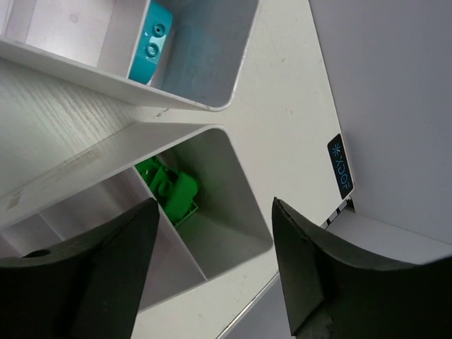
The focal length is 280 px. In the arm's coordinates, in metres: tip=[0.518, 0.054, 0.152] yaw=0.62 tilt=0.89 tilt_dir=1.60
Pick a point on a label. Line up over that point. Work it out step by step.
Label: at (336, 151)
Going straight down, the gripper lands at: (154, 176)
Gap right in the image ≈ 0.299 m
Gap up in the image ≈ 0.001 m
Image right, in the arm's axes = (cos(yaw), sin(yaw)) = (cos(0.62), sin(0.62)) = (0.814, 0.581)
Image up, in the arm's axes = (-sin(yaw), cos(yaw)) = (-0.581, 0.814)
Move = gap right * image right + gap up * image up = 0.299 * (0.814, 0.581) + 0.001 * (-0.581, 0.814) = (0.243, 0.175) m
New position = tip + move = (0.518, 0.054) + (0.243, 0.175) = (0.761, 0.229) m
Length of the move = sqrt(0.243^2 + 0.175^2) = 0.299 m
Lined up before the move (within 0.02 m)? 0.299 >= 0.02, so no
